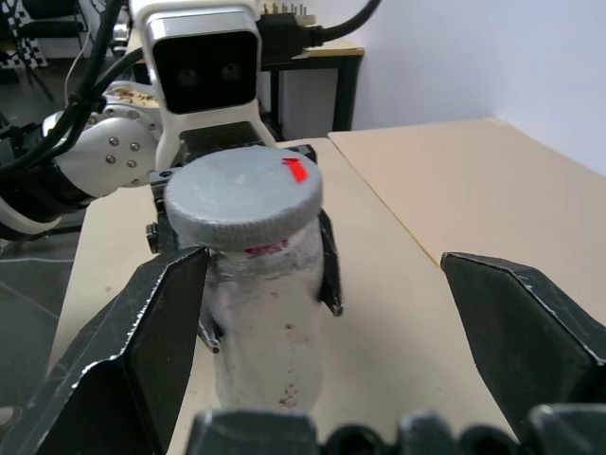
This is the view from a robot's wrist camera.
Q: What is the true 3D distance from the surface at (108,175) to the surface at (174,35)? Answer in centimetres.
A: ~13.0 cm
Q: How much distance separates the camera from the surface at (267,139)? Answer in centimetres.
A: ~17.9 cm
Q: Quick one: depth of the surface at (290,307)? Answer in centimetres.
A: ~11.9 cm
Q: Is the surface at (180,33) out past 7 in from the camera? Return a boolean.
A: False
